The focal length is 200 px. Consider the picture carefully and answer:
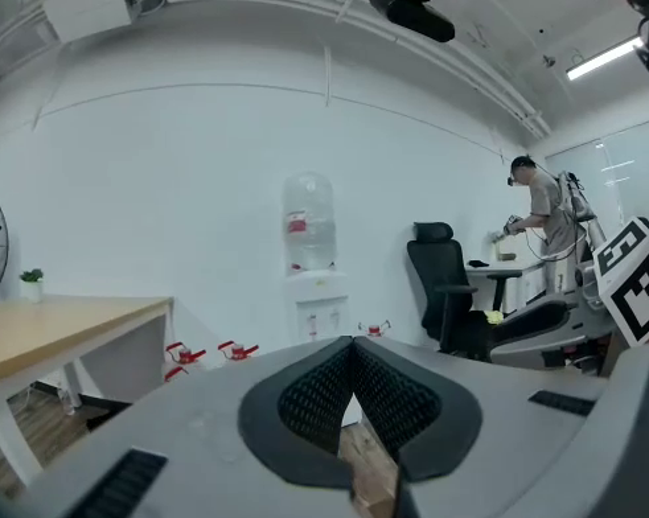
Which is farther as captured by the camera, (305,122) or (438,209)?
(438,209)

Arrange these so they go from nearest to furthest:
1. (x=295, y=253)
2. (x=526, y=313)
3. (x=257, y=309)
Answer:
(x=526, y=313), (x=295, y=253), (x=257, y=309)

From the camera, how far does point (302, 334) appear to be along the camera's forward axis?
0.869 metres

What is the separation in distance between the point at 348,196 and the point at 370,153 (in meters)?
0.396

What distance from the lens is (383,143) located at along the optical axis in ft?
4.321

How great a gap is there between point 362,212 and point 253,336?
981 mm

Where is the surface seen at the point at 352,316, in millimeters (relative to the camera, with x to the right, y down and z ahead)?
(165, 355, 1204)

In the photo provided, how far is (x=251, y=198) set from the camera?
105.9 cm

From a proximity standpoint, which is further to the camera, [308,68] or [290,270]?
[308,68]

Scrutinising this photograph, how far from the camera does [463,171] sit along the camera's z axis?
1.568m

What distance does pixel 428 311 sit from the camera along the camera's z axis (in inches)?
44.81

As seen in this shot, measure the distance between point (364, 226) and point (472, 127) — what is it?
2.083 metres

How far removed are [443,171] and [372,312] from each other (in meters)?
1.370

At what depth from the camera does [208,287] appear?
993 mm

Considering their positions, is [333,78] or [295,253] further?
[333,78]

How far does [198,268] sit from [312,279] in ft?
2.024

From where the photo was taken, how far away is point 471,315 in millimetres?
1112

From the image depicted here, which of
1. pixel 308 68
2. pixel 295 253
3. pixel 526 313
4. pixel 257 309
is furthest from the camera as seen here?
pixel 308 68

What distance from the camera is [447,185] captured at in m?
1.485

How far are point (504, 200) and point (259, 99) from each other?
2.723 meters

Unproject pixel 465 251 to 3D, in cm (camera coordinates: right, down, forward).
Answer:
(124.3, -4.4, 151.2)

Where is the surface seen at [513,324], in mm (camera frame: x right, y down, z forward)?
(214, 83, 169)

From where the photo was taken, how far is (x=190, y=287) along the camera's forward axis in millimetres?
968
